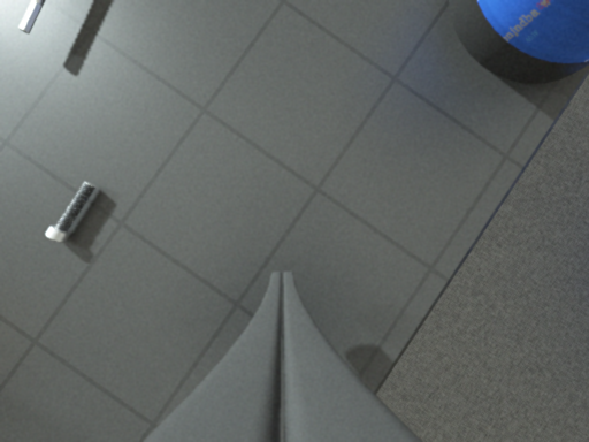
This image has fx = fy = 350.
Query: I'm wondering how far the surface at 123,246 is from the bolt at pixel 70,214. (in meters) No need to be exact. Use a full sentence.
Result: The real-world distance between the bolt at pixel 70,214 and the surface at 123,246 is approximately 0.02 m.
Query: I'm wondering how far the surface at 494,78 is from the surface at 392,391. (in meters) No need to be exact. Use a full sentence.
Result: The real-world distance between the surface at 392,391 and the surface at 494,78 is approximately 1.06 m.
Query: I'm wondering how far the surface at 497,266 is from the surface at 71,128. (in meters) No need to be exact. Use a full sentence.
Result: The real-world distance between the surface at 71,128 and the surface at 497,266 is approximately 1.15 m.
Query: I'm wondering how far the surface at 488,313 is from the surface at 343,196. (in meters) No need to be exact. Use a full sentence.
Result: The real-world distance between the surface at 343,196 and the surface at 488,313 is approximately 1.10 m.
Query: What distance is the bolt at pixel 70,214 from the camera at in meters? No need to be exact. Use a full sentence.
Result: The scene depth at the bolt at pixel 70,214 is 0.11 m.
